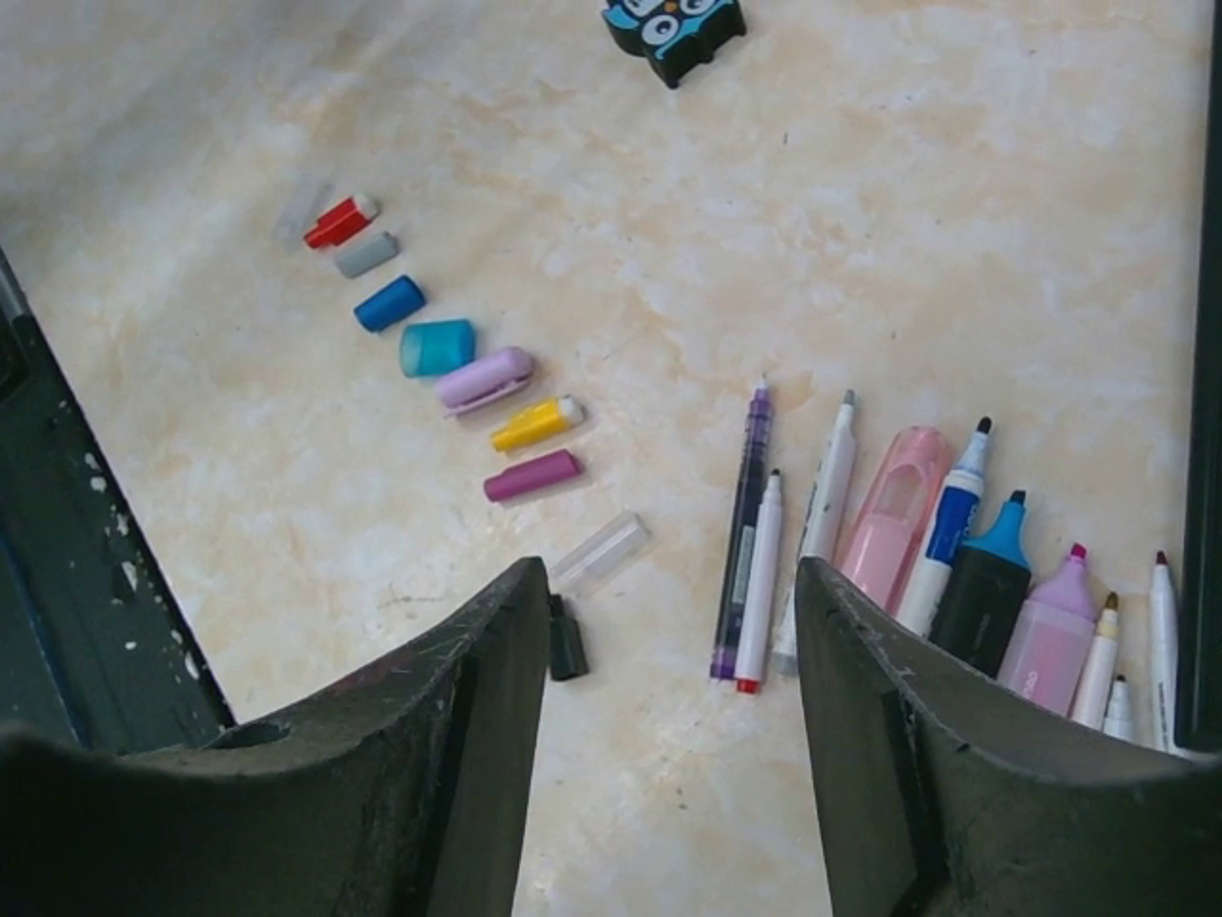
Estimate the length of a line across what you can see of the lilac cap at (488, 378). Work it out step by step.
True span ≈ 4.3 cm
Edges: (441, 399), (532, 360)
Span in the image = sqrt((532 - 441)^2 + (399 - 360)^2) = 99 px
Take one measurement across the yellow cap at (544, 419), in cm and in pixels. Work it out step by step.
True span ≈ 4.3 cm
Edges: (491, 443), (579, 405)
Span in the image = sqrt((579 - 491)^2 + (443 - 405)^2) = 96 px
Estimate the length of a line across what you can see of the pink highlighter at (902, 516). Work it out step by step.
True span ≈ 2.4 cm
Edges: (863, 501), (925, 526)
Span in the image = sqrt((925 - 863)^2 + (526 - 501)^2) = 67 px
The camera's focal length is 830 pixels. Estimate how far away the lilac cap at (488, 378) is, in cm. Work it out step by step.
Depth = focal length * true span / span in the image = 830 * 4.3 / 99 = 36.1 cm
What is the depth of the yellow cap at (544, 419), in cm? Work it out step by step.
Depth = focal length * true span / span in the image = 830 * 4.3 / 96 = 37.2 cm
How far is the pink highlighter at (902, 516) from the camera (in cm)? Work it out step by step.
Depth = focal length * true span / span in the image = 830 * 2.4 / 67 = 29.7 cm
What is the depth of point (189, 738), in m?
0.37
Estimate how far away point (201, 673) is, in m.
0.38
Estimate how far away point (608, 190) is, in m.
0.40
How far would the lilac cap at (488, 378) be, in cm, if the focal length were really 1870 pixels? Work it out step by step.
Depth = focal length * true span / span in the image = 1870 * 4.3 / 99 = 81.2 cm
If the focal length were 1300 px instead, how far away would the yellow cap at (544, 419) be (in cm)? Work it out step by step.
Depth = focal length * true span / span in the image = 1300 * 4.3 / 96 = 58.2 cm
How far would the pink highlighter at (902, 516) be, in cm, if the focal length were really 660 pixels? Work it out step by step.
Depth = focal length * true span / span in the image = 660 * 2.4 / 67 = 23.6 cm
